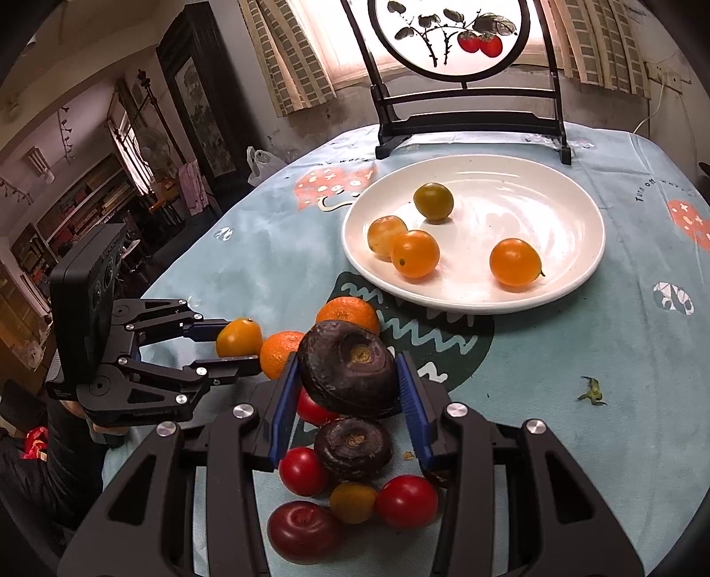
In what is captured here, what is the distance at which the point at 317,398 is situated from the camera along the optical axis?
0.104 meters

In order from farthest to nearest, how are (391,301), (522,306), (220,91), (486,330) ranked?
(220,91) > (391,301) > (486,330) > (522,306)

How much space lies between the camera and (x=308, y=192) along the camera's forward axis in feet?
1.418

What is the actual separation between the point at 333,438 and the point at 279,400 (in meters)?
0.062

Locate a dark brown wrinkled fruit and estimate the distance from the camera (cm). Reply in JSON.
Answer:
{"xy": [347, 367], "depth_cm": 10.7}

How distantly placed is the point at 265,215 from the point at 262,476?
388 mm

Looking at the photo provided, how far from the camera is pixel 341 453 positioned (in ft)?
0.396

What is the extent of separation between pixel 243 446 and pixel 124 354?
0.139 m

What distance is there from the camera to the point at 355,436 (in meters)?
0.130

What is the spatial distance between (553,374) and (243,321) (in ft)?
0.724

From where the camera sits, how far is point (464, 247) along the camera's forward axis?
22.9 centimetres

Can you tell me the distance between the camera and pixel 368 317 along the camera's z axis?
179mm

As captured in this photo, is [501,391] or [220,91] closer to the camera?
[501,391]

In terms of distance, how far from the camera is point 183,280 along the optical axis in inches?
14.93

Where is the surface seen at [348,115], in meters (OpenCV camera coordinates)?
(-0.016, -0.839, 1.119)

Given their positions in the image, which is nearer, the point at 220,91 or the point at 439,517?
the point at 439,517

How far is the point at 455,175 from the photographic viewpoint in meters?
0.309

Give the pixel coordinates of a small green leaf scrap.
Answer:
(593, 391)

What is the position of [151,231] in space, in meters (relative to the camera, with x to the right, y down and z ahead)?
(-2.754, -0.810, 2.948)
